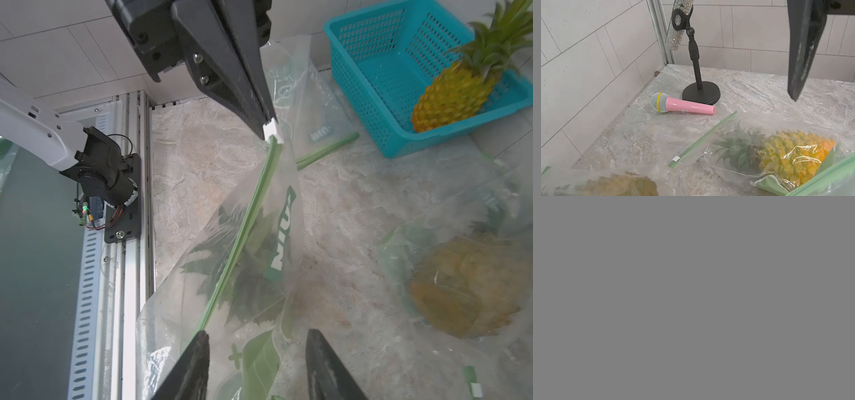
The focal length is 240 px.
depth of the spot at pixel (760,61)
Give it in meters. Just the number.
Answer:
0.81
How far off is the spot at pixel (850,112) from whoever took this picture? Give it in meters. Just the number.
Answer:
0.56
The spot at pixel (806,11) or the spot at pixel (624,143): which one is farther away from the camera?
Answer:
spot at pixel (624,143)
